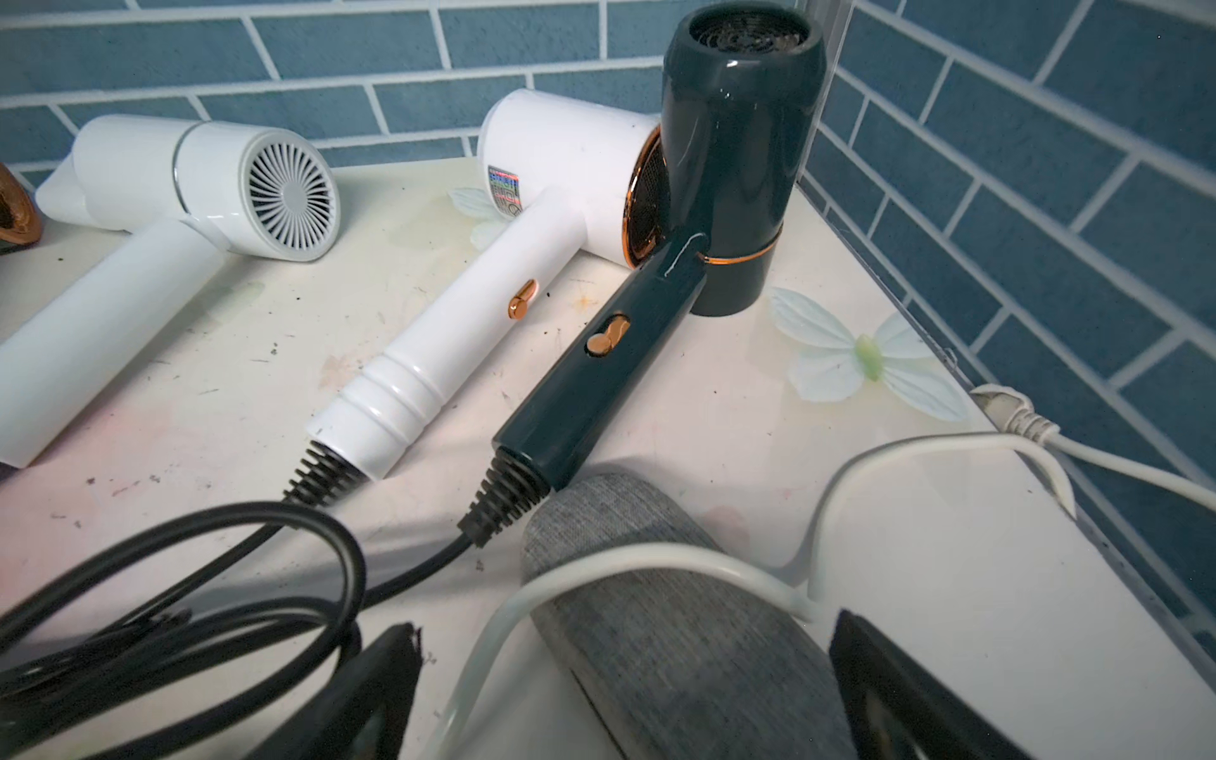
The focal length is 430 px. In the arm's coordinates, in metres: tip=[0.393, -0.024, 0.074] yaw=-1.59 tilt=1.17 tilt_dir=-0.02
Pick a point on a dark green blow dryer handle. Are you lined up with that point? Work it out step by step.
Dark green blow dryer handle: at (563, 415)
Spot straight below the gripper: (613, 662)
Offset right in the picture ~ -0.018 m
Offset up in the picture ~ 0.069 m
Picture right, in the arm's axes = (cos(yaw), sin(yaw)) = (cos(-1.59), sin(-1.59)) = (-0.019, -1.000)
Picture up, in the arm's axes = (-sin(yaw), cos(yaw)) = (1.000, -0.019)
Move = offset right * picture right + offset up * picture up = -0.018 * (-0.019, -1.000) + 0.069 * (1.000, -0.019) = (0.069, 0.017) m
Target = tip + move = (0.393, -0.024) + (0.069, 0.017) = (0.462, -0.007) m
Length of the move = sqrt(0.069**2 + 0.017**2) = 0.071 m
Lined up (within 0.02 m)? 0.071 >= 0.02, so no
